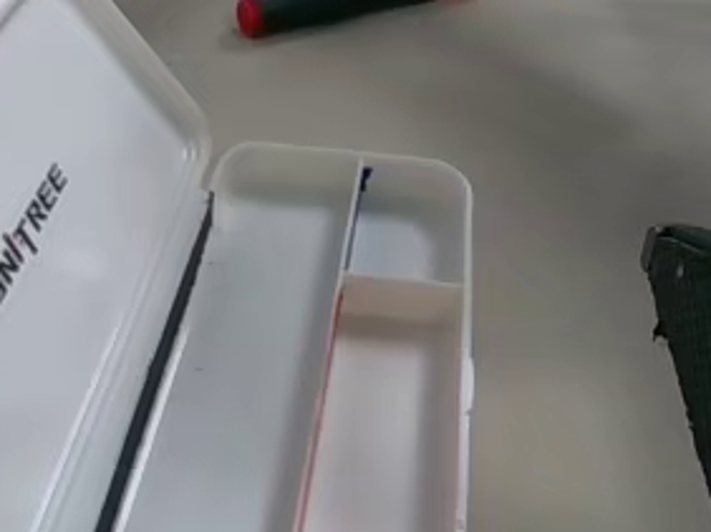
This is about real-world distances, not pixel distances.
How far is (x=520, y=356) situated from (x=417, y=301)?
3.3 centimetres

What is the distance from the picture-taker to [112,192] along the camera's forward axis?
27.8cm

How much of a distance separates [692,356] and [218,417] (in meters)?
0.181

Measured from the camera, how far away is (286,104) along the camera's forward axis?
372 millimetres

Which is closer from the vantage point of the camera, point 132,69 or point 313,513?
point 313,513

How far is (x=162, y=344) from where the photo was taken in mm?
274

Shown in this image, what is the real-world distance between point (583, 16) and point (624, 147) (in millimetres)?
96

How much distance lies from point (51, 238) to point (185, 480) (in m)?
0.070

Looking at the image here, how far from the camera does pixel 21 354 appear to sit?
23.0 centimetres

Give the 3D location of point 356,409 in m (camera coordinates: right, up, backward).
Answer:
(0.000, -0.038, -0.270)

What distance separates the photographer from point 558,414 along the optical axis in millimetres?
278

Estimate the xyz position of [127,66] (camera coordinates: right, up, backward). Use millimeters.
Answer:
(-71, 62, -302)

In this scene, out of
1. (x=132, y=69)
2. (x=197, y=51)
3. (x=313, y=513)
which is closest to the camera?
(x=313, y=513)

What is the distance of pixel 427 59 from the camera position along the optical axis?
406mm

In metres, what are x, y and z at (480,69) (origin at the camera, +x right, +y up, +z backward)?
(0.050, 0.080, -0.404)

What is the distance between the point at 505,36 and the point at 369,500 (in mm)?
240

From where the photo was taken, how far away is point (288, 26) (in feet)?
1.335

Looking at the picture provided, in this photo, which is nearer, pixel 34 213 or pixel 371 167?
pixel 34 213

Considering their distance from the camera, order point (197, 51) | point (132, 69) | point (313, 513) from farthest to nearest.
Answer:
1. point (197, 51)
2. point (132, 69)
3. point (313, 513)

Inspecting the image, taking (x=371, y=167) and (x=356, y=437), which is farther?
(x=371, y=167)

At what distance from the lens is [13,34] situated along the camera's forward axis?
0.258 meters

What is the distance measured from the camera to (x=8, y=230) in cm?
23.8

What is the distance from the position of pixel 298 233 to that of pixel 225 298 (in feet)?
0.118
